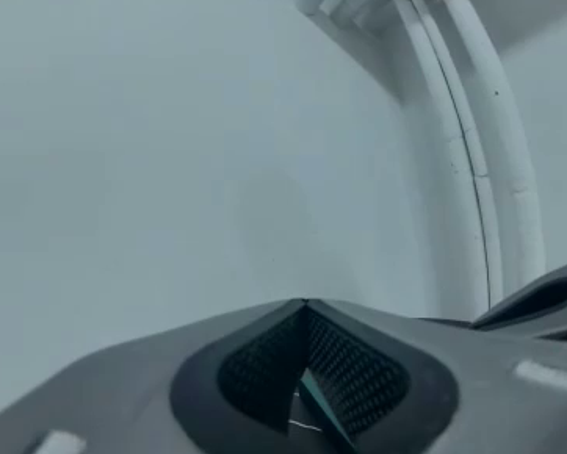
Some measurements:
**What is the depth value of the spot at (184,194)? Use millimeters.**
Close to 602 mm.

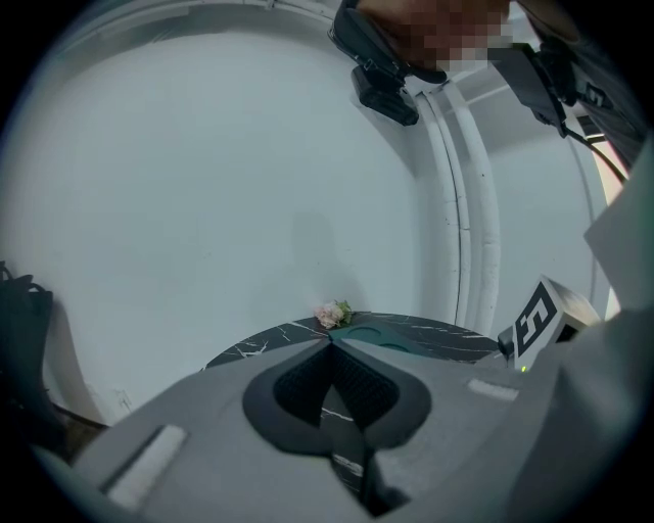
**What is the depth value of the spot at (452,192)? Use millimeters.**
Close to 604 mm.

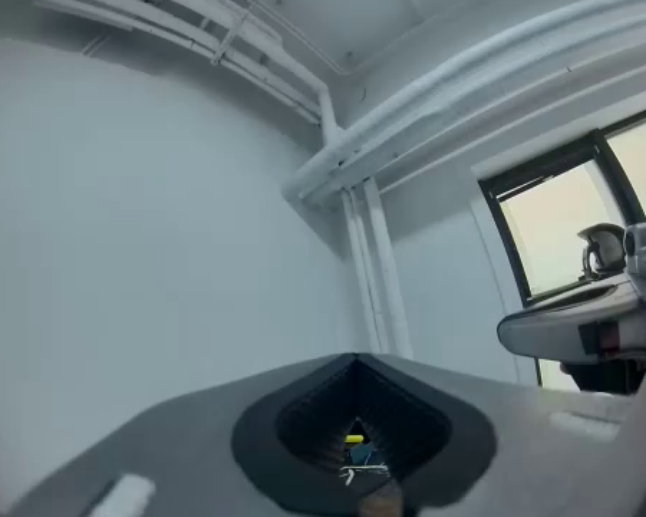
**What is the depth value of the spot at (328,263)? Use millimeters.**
Close to 1631 mm.

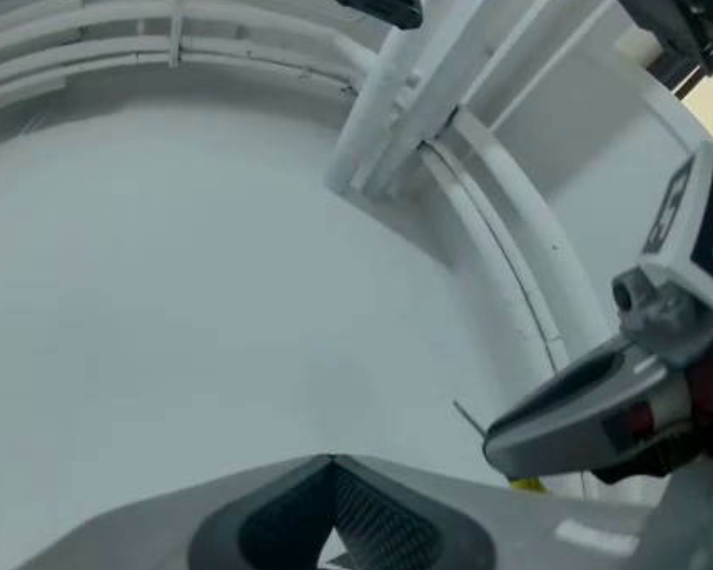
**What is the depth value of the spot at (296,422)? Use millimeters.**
Close to 556 mm.

